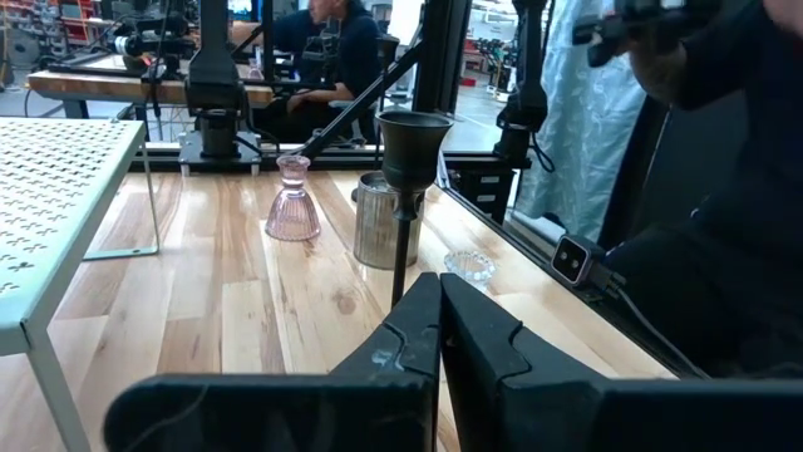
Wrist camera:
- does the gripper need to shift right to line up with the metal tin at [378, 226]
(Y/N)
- N
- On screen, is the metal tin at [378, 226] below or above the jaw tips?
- above
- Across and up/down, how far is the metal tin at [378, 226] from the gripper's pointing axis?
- 4.0cm to the left / 9.5cm down
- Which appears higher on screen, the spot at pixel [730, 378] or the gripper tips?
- the gripper tips
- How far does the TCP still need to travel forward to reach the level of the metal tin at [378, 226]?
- 33.1cm
